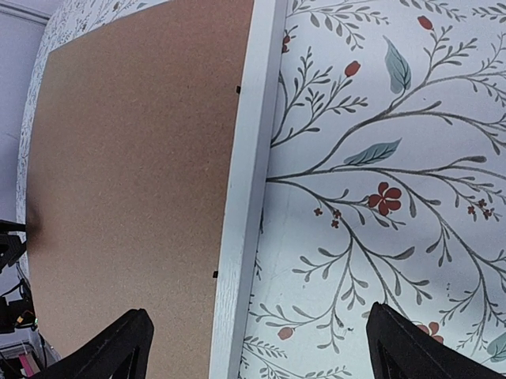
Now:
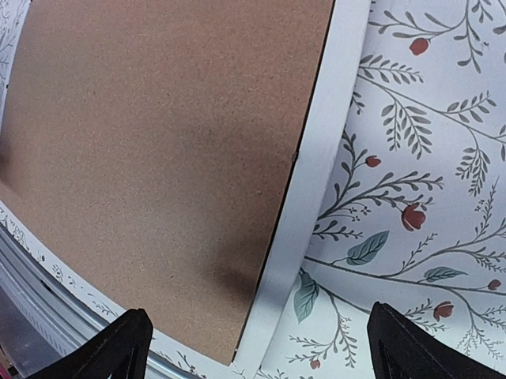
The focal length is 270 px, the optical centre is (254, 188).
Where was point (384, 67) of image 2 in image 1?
[260, 345]
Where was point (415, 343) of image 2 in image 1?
on the gripper
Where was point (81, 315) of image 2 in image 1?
out of view
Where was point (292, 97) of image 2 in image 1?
[202, 360]
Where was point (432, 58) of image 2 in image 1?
[295, 342]
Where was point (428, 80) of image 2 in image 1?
[291, 356]
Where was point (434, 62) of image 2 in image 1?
[296, 345]
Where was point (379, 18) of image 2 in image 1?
[257, 309]
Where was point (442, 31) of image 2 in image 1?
[306, 321]
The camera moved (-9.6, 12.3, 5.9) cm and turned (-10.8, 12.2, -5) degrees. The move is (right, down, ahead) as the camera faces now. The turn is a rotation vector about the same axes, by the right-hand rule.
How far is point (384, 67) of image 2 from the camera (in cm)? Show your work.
In image 1: (260, 345)
Lens distortion: too large to triangulate
Depth by eye ≈ 10.4 cm
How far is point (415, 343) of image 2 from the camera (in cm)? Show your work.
In image 1: it moves with the camera, so can't triangulate
Depth by eye ≈ 6.2 cm
